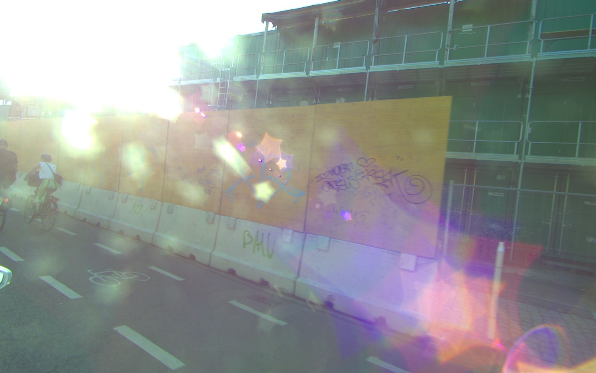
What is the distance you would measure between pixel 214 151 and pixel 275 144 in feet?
5.26

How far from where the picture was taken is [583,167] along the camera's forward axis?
8659 millimetres

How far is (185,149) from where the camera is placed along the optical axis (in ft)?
22.4

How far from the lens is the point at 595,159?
26.8 feet

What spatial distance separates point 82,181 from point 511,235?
13.2m

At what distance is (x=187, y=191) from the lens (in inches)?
265

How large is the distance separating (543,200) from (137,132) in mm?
12027

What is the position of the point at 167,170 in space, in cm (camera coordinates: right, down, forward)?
(-309, -55, 717)

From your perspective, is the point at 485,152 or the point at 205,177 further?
the point at 485,152

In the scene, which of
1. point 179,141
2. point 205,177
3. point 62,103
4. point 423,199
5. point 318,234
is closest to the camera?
point 423,199

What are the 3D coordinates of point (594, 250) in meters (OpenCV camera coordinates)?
(8.65, 1.57, 8.97)

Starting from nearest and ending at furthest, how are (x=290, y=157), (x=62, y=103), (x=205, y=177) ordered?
(x=290, y=157)
(x=205, y=177)
(x=62, y=103)

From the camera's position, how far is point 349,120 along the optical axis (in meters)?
4.61

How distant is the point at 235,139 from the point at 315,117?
1818 millimetres

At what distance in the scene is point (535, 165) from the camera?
30.7 feet

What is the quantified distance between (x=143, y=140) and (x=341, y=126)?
216 inches

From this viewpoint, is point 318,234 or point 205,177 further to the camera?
point 205,177

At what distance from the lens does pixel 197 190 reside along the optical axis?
6579 millimetres

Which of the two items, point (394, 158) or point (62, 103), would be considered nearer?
point (394, 158)

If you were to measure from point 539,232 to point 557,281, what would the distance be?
211 centimetres

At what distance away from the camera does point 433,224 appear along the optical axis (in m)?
4.02

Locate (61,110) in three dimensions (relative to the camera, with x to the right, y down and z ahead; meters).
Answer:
(-17.81, -6.07, 22.95)

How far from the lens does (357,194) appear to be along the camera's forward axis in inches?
180
